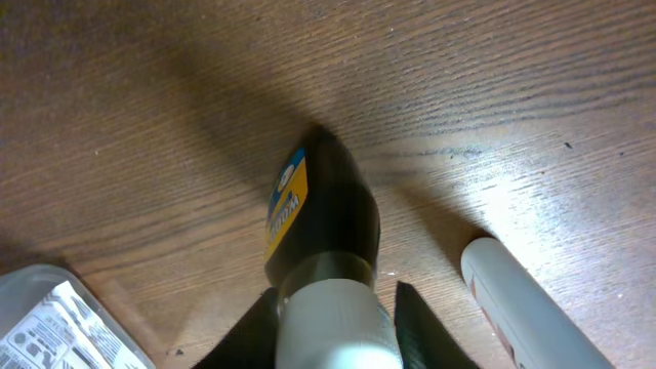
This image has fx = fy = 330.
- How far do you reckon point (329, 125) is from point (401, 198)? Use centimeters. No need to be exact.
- About 6 centimeters, straight-line.
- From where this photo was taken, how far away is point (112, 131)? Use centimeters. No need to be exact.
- Approximately 16 centimeters.
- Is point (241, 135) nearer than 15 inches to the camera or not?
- Yes
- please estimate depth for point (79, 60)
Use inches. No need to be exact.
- Roughly 6 inches from the viewpoint.
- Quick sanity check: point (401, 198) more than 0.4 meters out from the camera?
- No
